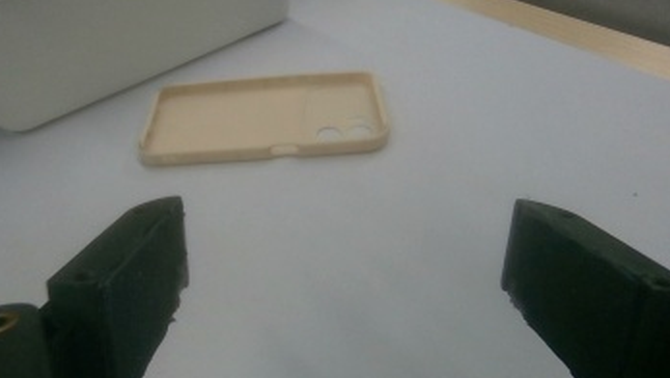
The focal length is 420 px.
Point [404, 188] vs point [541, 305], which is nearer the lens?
Point [541, 305], by the look of it.
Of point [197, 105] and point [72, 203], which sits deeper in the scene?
Point [197, 105] lies farther out.
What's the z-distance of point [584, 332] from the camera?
About 7.8 cm.
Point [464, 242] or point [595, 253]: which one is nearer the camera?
I'd say point [595, 253].
